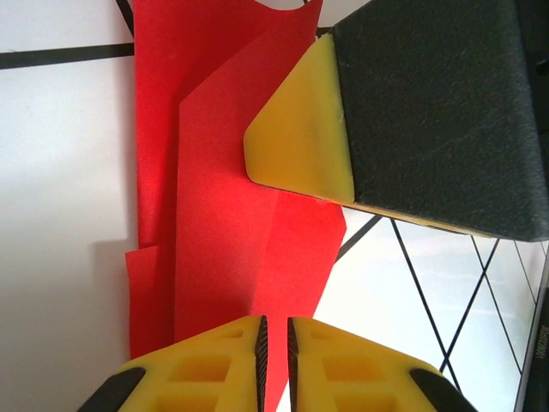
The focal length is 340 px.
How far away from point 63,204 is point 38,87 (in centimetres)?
3.1

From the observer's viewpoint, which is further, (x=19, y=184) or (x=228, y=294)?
(x=228, y=294)

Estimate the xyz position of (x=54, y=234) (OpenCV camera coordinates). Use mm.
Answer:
(-54, 7, 83)

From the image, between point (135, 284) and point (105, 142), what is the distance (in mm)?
40

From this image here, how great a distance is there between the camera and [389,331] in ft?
0.552

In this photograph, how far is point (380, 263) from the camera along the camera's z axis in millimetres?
173

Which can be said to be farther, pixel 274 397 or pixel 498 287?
pixel 498 287

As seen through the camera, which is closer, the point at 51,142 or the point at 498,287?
the point at 51,142

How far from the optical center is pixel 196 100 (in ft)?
0.343

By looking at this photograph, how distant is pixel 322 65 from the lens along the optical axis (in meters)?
0.069

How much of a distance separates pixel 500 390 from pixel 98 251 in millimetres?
294

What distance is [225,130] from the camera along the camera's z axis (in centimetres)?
10.6

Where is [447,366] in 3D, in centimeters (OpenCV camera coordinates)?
(10.5, 9.5, 20.2)

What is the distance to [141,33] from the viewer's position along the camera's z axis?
0.104 m

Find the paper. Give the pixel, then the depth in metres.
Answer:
(223, 214), 0.102 metres

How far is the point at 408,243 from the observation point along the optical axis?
196mm

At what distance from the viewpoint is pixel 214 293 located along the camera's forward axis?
100mm
